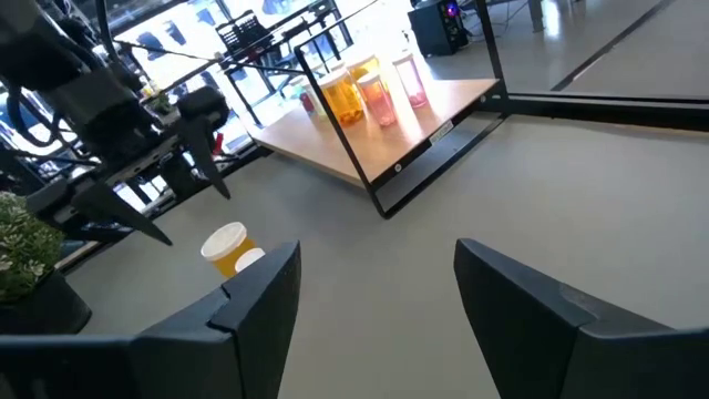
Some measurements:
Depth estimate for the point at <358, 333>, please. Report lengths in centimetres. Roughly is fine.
26 centimetres.
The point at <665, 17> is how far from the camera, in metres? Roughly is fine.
2.25 metres.
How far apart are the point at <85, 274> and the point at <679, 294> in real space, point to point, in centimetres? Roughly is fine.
74 centimetres.
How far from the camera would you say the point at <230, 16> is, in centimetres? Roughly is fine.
355 centimetres.
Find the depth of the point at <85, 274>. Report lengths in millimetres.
593 millimetres.
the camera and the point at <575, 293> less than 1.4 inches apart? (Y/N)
N.
